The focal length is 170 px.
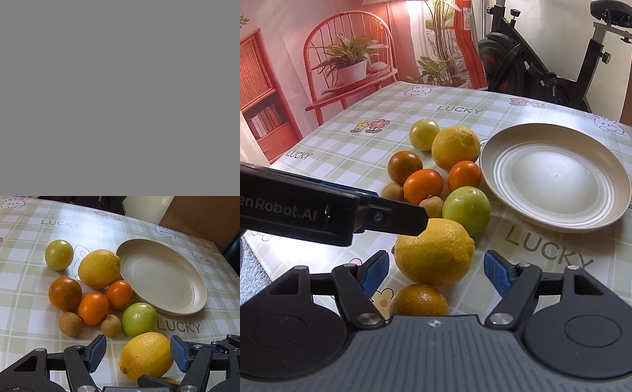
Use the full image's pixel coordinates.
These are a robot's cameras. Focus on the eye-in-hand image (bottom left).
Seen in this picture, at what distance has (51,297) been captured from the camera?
0.658 ft

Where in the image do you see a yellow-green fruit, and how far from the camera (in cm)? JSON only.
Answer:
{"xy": [59, 254], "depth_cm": 23.7}

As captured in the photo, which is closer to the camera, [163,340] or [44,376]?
[44,376]

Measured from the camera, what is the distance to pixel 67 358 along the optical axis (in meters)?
0.088

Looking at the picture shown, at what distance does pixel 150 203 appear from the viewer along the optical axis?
118.7 centimetres

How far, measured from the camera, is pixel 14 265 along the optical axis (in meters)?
0.240

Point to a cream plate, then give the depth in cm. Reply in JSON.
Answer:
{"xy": [197, 289], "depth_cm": 33.4}

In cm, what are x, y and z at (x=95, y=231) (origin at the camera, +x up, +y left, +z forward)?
(13.9, 5.8, 37.4)

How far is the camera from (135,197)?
3.891 feet

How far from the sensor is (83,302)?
20.8cm

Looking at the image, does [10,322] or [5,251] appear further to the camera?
[5,251]

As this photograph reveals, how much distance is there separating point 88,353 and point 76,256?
0.764 ft

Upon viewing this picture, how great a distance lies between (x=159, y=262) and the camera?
368mm

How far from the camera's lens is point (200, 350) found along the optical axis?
0.089m

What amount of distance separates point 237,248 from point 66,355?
0.762 metres

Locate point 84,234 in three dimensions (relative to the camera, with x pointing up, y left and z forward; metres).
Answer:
(0.128, 0.077, 0.354)

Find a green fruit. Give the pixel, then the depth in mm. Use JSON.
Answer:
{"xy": [139, 319], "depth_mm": 208}

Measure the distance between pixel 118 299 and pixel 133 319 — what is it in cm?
3.7

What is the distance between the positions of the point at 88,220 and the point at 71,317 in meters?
0.293

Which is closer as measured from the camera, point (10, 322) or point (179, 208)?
point (10, 322)
